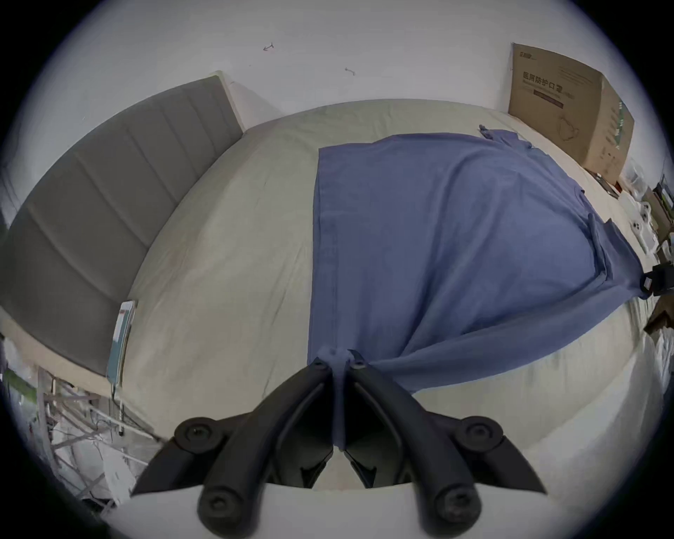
- what depth is the point at 290,143 at
(Unit: mm) A rough figure will do. Just the number.
= 460
- Camera-to-shirt near 457,248 range, in mm? A rough figure will do. Just the number.
= 185
- What distance separates the shirt near 457,248 from the point at 375,151, in mm? A rough figure will do. Just the number.
= 258
- Depth estimate for the point at 207,255, please. (Unit: mm) A rough figure will do. Just the number.
= 263
- Judging from the image, how far is the point at 476,390 from the point at 250,385, in mm? A rough figure will do. Just the number.
= 196
- What is the depth value of the point at 476,390, in mm? A rough figure will do. Just the number.
= 118
- Say how far the point at 306,400 is from the point at 290,143. (Unit: mm) A rough figure will do. Just the number.
= 567
- If I'm looking through this camera, how far away is the point at 375,151, in mm? A rough figure will do. Just the number.
= 334
